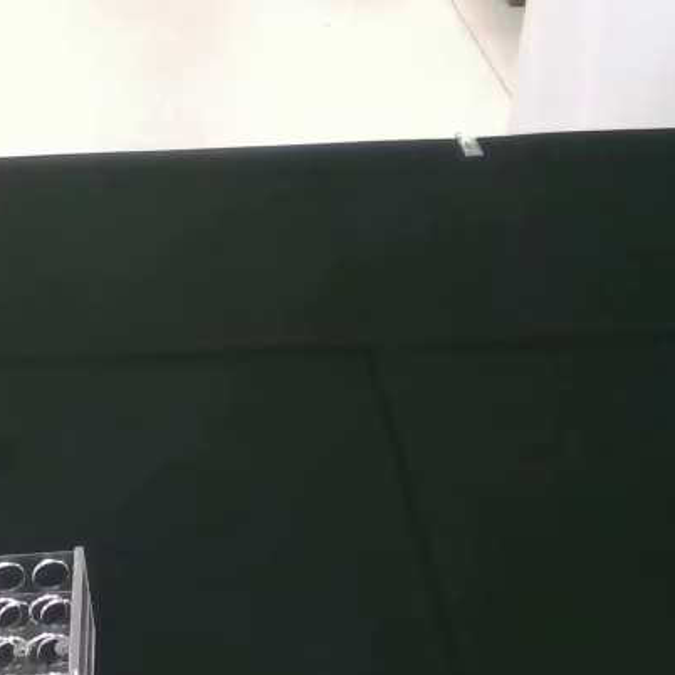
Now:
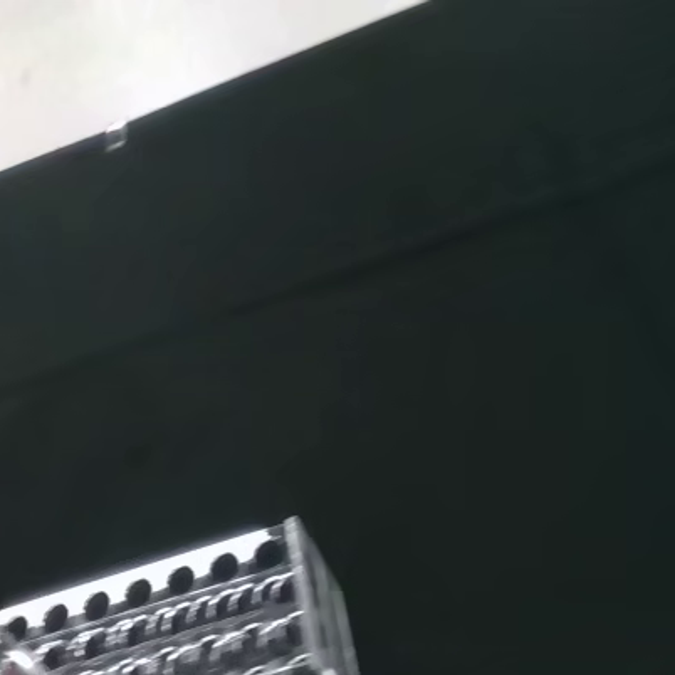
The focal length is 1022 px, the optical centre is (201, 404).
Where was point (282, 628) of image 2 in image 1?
[39, 647]
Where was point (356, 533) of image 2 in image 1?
[122, 580]
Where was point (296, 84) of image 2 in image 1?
[158, 179]
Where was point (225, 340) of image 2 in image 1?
[42, 381]
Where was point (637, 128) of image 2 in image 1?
[427, 311]
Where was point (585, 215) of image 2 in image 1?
[371, 368]
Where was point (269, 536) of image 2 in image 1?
[54, 559]
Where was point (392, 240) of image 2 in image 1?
[211, 339]
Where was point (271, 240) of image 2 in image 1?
[105, 306]
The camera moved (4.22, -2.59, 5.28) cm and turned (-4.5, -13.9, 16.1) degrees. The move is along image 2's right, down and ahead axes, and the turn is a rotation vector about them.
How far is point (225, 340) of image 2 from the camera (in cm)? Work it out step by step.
Same point in image 1: (42, 381)
Lens distortion: small
Without the rotation = (42, 381) rotated by (4.5, 13.9, -16.1) degrees = (277, 312)
Disparity in x = 277 - 225 = 52 px
Pixels from centre = 277 - 201 = 76 px
Depth = (focal length × move right - pixels from centre × move ahead) / disparity = (1022 × 4.22 - 76 × 5.28) / 52 = (4312.84 - 401.28) / 52 = 3911.56 / 52 = 75.2 cm
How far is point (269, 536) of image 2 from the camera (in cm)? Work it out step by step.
Same point in image 1: (54, 559)
Lens distortion: small
Without the rotation = (54, 559) rotated by (4.5, 13.9, -16.1) degrees = (338, 478)
Disparity in x = 338 - 269 = 69 px
Pixels from centre = 338 - 201 = 137 px
Depth = (focal length × move right - pixels from centre × move ahead) / disparity = (1022 × 4.22 - 137 × 5.28) / 69 = (4312.84 - 723.36) / 69 = 3589.48 / 69 = 52.0 cm
